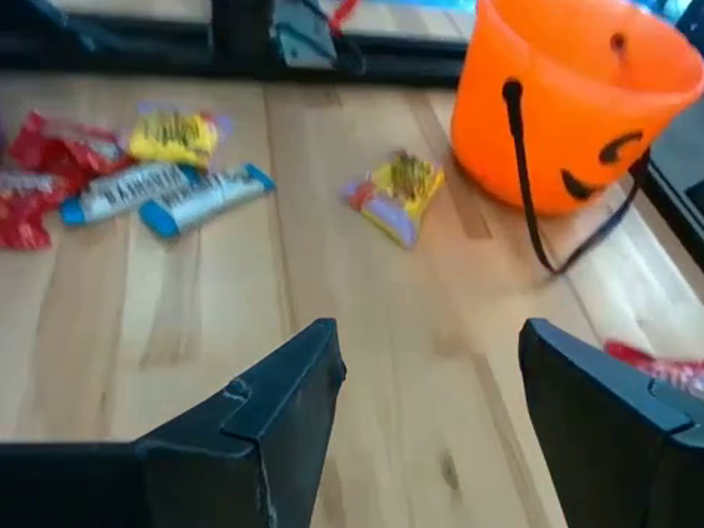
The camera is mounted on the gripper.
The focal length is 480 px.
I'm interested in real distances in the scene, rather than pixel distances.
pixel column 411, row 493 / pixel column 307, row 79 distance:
374 millimeters
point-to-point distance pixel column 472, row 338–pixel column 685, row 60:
267 millimeters
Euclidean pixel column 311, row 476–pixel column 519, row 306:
286 millimeters
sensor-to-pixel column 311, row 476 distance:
84 millimeters
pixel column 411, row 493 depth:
254 millimeters
